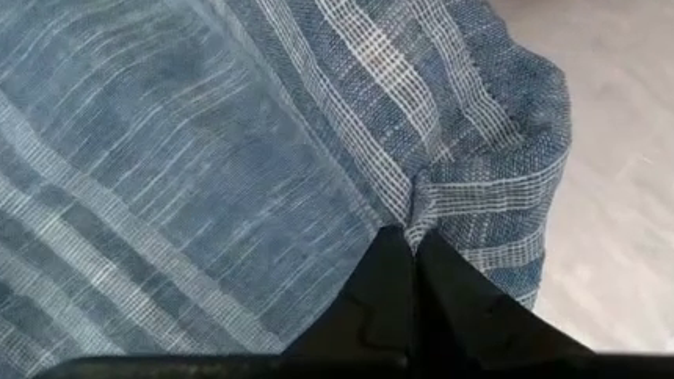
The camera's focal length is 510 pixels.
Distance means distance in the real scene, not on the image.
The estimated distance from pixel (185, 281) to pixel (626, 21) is 187 millimeters.
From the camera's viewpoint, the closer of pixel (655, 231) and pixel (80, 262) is pixel (80, 262).
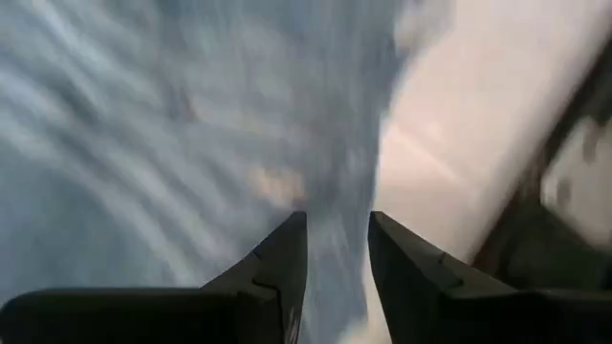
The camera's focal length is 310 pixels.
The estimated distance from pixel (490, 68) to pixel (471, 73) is 12 millimeters.
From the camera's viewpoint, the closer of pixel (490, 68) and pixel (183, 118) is pixel (183, 118).
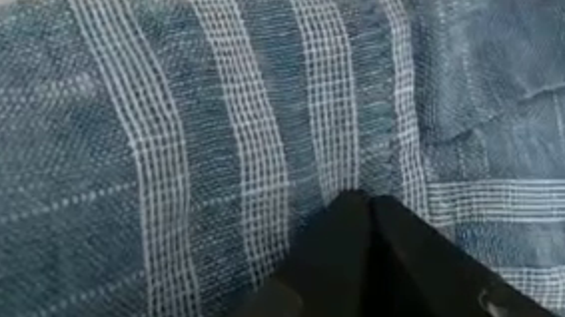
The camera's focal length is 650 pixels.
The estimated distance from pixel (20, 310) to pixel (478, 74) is 81 millimeters.
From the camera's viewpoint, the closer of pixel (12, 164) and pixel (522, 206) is pixel (12, 164).
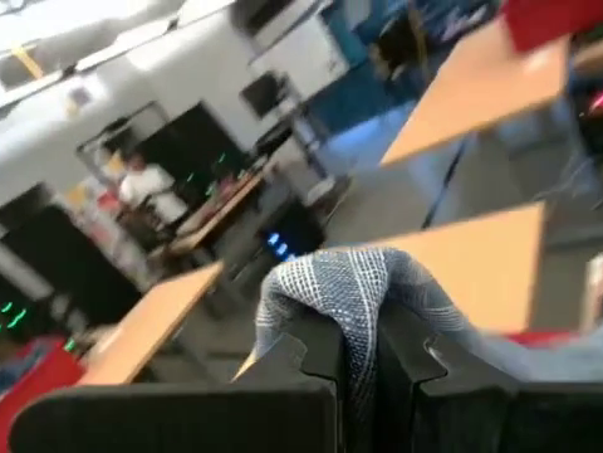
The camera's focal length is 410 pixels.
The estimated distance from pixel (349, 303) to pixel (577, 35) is 2110 millimeters.
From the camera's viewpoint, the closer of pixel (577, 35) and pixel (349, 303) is pixel (349, 303).
